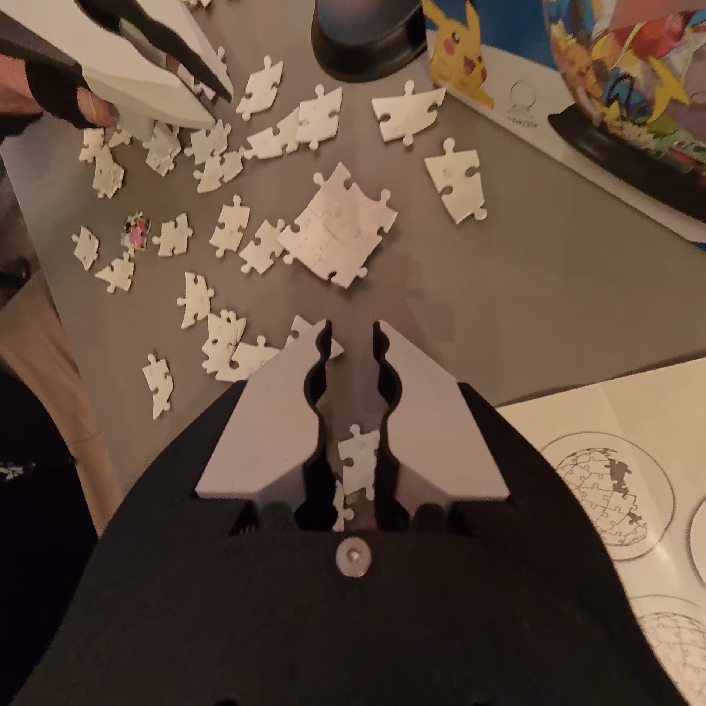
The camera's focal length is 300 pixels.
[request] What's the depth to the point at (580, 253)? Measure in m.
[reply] 0.134 metres
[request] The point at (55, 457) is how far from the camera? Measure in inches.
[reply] 10.1 inches
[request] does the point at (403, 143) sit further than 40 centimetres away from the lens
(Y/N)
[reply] N
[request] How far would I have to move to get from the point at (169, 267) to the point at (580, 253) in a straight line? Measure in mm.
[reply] 261 millimetres
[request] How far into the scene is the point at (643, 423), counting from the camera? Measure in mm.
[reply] 122 millimetres
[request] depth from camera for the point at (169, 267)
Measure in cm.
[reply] 22.7 centimetres
